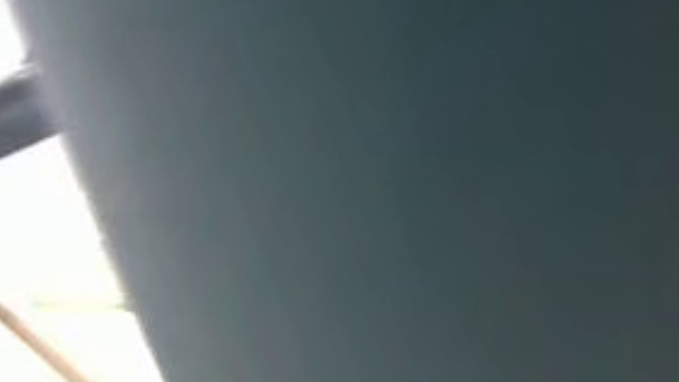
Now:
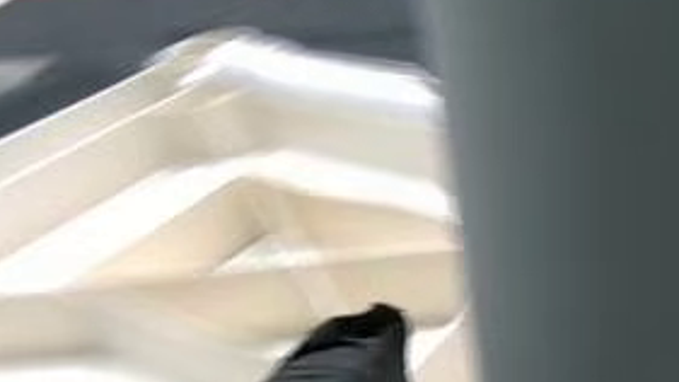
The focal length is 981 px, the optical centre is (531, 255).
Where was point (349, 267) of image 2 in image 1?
hidden
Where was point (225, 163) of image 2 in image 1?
hidden
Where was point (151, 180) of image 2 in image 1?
hidden
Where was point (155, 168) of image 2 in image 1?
hidden
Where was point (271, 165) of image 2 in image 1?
hidden
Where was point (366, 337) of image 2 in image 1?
on the gripper
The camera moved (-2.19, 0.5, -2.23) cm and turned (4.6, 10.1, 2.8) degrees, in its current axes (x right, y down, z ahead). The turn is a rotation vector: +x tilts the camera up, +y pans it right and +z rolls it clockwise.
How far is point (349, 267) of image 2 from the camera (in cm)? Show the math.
In image 1: hidden, so can't triangulate
Depth ≈ 37.1 cm
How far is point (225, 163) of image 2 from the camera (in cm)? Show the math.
In image 1: hidden, so can't triangulate
Depth ≈ 51.2 cm
